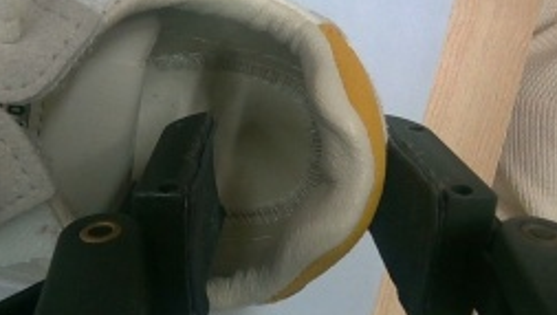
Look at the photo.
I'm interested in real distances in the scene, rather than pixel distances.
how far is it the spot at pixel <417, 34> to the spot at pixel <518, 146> 11.1 centimeters
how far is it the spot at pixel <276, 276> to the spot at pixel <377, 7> 9.6 centimeters
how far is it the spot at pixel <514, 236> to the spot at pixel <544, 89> 19.1 centimeters
